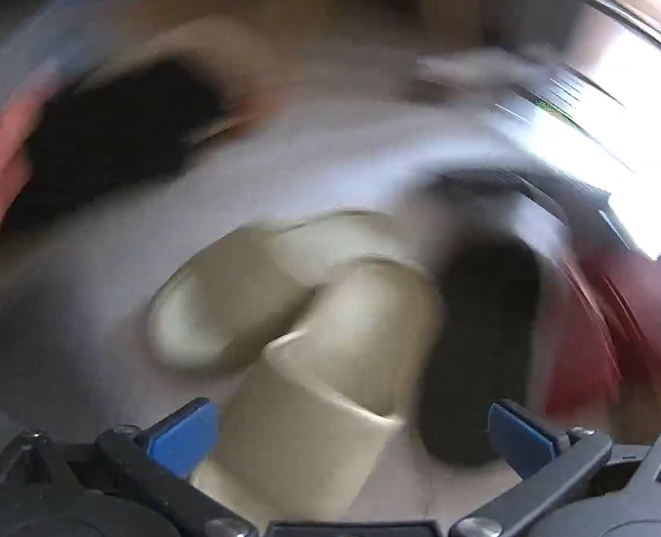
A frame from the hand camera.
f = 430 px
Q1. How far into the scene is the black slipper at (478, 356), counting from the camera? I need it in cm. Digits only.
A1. 30.9

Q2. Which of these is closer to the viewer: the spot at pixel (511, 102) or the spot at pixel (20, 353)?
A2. spot at pixel (20, 353)

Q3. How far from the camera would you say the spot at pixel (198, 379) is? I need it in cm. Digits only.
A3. 30.7

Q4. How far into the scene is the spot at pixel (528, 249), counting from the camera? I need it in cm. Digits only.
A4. 31.0

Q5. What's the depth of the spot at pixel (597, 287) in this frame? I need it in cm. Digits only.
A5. 35.8

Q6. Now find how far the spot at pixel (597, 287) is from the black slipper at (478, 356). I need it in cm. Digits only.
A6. 16.1

